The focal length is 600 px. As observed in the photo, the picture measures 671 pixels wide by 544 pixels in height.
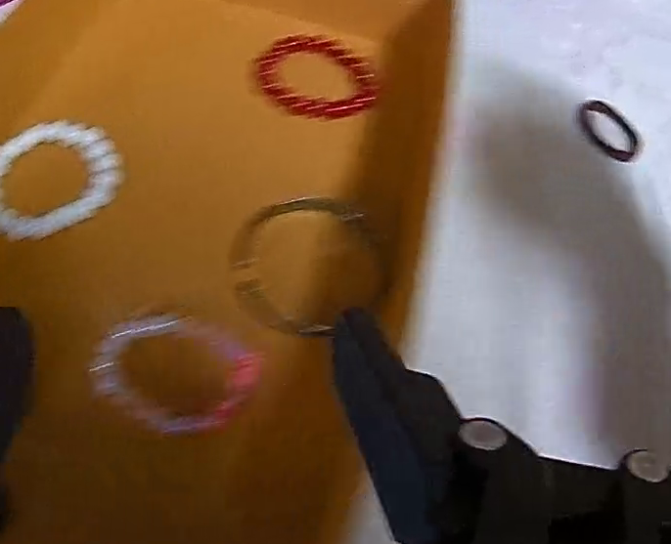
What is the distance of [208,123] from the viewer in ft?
0.919

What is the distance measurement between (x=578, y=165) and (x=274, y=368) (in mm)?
217

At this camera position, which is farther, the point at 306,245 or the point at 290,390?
the point at 306,245

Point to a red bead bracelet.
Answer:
[315,77]

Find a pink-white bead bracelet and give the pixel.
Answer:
[175, 370]

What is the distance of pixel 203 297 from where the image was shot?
9.17 inches

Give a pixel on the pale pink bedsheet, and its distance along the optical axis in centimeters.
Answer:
(569, 275), 28.0 centimeters

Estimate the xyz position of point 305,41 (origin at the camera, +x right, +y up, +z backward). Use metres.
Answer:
(-0.013, 0.127, -0.318)

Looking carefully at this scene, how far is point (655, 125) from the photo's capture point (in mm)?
376

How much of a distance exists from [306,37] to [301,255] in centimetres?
13.9

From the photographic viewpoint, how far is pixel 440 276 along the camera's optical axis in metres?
0.265

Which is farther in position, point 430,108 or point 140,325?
point 430,108

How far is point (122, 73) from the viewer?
290mm

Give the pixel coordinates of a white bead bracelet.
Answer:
(45, 180)

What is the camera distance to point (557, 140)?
1.104 feet

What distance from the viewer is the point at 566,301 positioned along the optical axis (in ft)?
0.890

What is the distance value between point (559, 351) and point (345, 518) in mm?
137

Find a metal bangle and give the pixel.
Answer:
[310, 265]

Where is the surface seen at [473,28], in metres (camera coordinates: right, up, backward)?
(0.103, 0.161, -0.387)

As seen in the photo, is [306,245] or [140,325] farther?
[306,245]

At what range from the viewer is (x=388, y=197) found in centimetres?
27.8

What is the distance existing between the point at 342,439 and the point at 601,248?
171 mm
